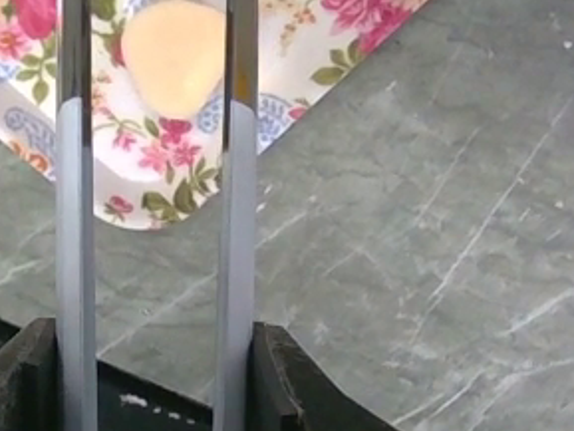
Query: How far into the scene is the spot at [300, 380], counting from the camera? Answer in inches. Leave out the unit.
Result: 4.5
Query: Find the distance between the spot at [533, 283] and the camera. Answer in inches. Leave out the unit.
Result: 12.7
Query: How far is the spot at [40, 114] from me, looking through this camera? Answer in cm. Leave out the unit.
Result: 25.7
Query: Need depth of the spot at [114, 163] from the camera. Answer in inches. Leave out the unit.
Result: 10.6
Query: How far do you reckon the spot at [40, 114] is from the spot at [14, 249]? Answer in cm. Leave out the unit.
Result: 5.2
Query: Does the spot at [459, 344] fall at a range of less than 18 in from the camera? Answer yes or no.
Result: Yes
